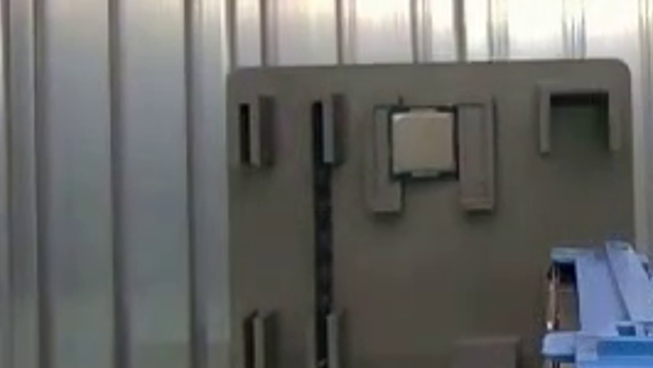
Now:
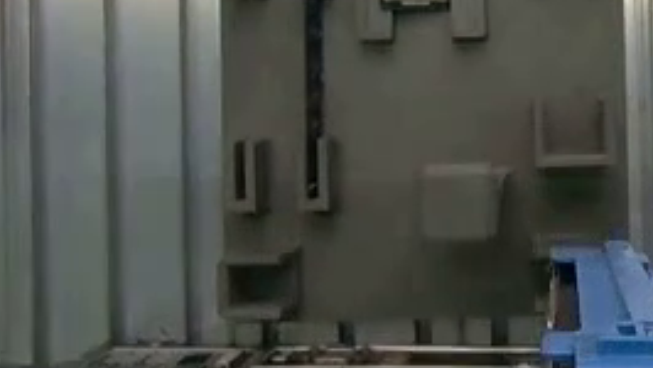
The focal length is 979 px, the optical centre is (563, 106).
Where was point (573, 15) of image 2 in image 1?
[582, 184]
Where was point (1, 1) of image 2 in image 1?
[7, 165]
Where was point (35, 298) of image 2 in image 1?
out of view
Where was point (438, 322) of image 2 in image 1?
out of view
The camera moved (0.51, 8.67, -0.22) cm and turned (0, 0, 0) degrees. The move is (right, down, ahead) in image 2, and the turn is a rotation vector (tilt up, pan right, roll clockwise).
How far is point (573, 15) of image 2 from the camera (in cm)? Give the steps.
Match in image 1: (582, 184)
Lens distortion: small
With the camera's turn undone = (582, 184) rotated by (0, 0, 0) degrees = (582, 184)
Parallax in y = 184 - 15 = 169 px
Pixels from centre = 184 - 106 = 78 px
Depth = (focal length · move down - pixels from centre · move ahead) / parallax = (979 · 8.67 - 78 · (-0.22)) / 169 = (8487.93 - (-17.16)) / 169 = 8505.09 / 169 = 50.3 cm
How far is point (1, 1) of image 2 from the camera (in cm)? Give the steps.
Match in image 1: (7, 165)
Lens distortion: too large to triangulate
Depth by eye ≈ 51.0 cm
